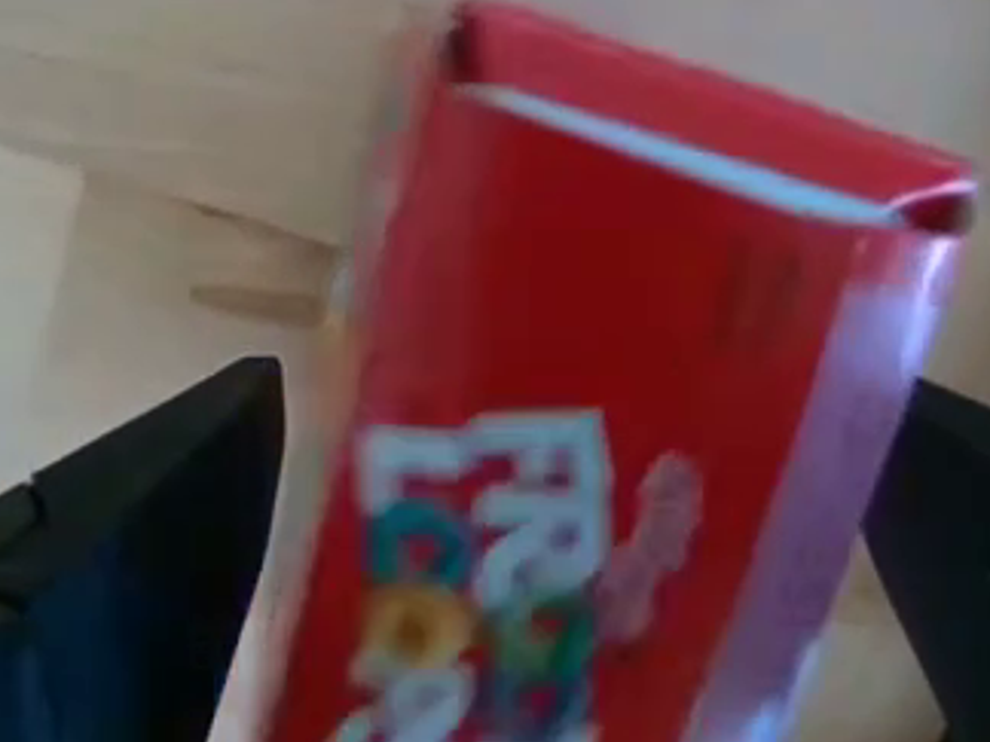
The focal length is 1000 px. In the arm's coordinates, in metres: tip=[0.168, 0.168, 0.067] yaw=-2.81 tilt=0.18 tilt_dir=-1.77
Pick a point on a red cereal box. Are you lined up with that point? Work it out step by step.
Red cereal box: pixel (655, 273)
Spot straight below the gripper: (573, 402)
Offset right in the picture ≈ -0.003 m
Offset up in the picture ≈ 0.025 m
Picture right, in the arm's axes = (cos(yaw), sin(yaw)) = (cos(-2.81), sin(-2.81)) = (-0.946, -0.326)
Picture up, in the arm's axes = (-sin(yaw), cos(yaw)) = (0.326, -0.946)
Move = offset right * picture right + offset up * picture up = -0.003 * (-0.946, -0.326) + 0.025 * (0.326, -0.946) = (0.011, -0.023) m
New position = tip + move = (0.168, 0.168) + (0.011, -0.023) = (0.179, 0.145) m
Length of the move = sqrt(0.011^2 + (-0.023)^2) = 0.025 m
Lined up (within 0.02 m)? 0.025 >= 0.02, so no
